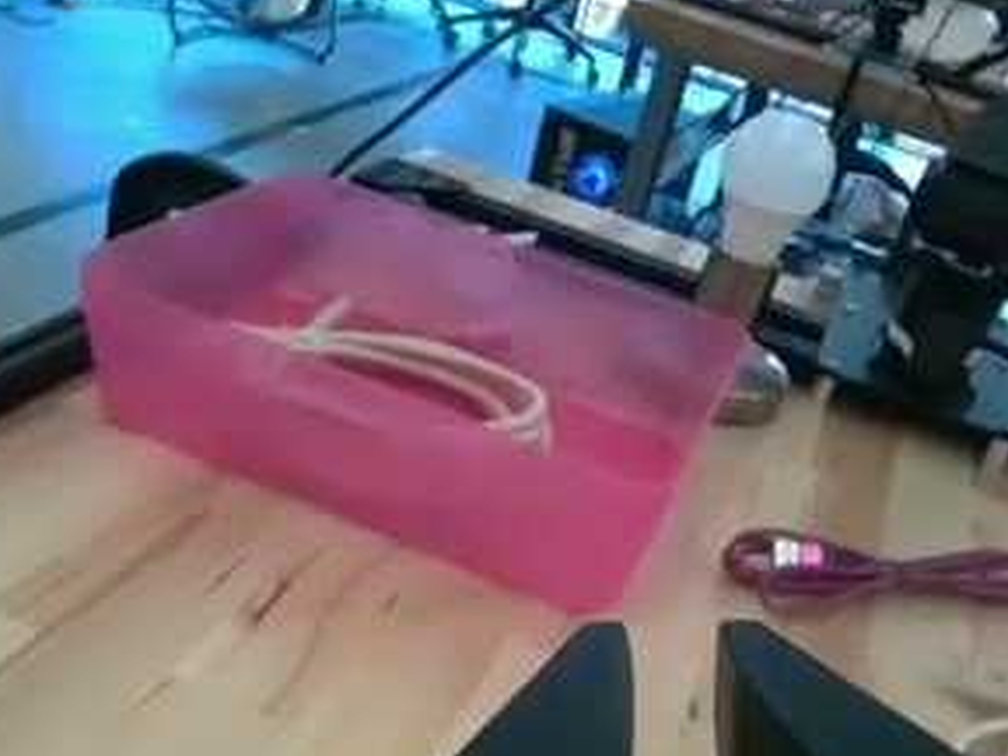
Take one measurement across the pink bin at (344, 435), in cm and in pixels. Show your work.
Physical size ≈ 27.5 cm
Edges: (103, 248), (678, 478)
Size in the image = √((678 - 103)² + (478 - 248)²) = 619 px
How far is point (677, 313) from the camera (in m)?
0.563
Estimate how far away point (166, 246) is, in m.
0.496
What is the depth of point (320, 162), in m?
3.330
